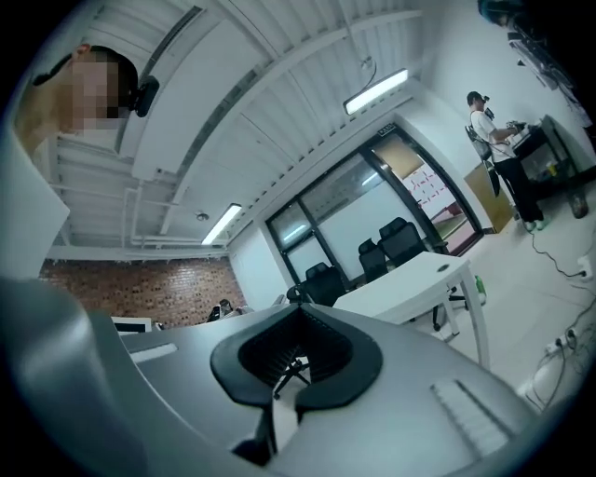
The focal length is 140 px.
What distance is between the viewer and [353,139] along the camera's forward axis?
2.031 meters

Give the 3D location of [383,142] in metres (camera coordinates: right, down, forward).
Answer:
(1.512, -1.691, 2.028)

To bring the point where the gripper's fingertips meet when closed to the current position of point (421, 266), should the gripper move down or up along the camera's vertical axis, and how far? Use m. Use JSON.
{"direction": "down", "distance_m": 0.119}

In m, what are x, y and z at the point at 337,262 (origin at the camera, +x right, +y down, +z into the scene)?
(0.655, 0.451, 2.326)

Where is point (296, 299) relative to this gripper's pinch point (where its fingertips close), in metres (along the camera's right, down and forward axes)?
(-0.022, 0.656, 1.375)

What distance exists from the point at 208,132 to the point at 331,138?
1.873m

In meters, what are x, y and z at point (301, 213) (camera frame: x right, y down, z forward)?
(0.040, -0.431, 2.708)

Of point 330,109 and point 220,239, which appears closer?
point 330,109

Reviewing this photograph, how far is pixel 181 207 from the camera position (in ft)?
5.937

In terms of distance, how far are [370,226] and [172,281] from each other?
3.529 m

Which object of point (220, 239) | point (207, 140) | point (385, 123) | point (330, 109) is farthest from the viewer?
point (220, 239)

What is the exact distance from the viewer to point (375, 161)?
2.099 m

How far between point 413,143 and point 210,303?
4.667 m

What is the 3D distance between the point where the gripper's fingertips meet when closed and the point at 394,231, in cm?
165.5

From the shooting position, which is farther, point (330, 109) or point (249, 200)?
point (249, 200)

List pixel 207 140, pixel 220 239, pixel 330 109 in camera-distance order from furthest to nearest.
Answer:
pixel 220 239 → pixel 330 109 → pixel 207 140

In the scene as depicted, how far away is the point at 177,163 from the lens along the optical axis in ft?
3.331

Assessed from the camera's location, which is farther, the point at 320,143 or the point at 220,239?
the point at 220,239

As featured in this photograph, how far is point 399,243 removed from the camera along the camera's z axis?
52.69 inches

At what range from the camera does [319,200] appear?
8.388 feet

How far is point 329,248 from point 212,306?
7.991 feet

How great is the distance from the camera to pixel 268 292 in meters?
2.574

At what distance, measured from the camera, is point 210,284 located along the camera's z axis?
247.5 cm

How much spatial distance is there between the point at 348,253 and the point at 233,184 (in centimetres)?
220.0

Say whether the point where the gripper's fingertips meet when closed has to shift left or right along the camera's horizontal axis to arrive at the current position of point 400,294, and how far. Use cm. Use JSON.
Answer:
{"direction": "right", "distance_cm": 45.3}

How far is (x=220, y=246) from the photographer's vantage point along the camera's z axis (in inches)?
121.82

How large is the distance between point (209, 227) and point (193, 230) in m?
0.325
